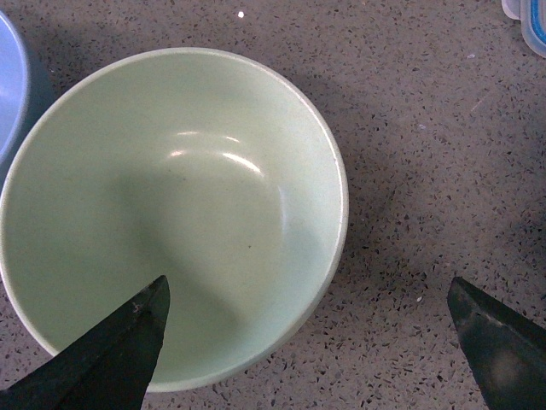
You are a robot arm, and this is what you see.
lateral correction for the blue bowl seen at (27, 94): left
finger-to-green bowl seen at (184, 166) gap (cm): 10.8
the blue bowl seen at (27, 94) forward separation from the fingertips along the gripper's pointing direction (cm): 7.1
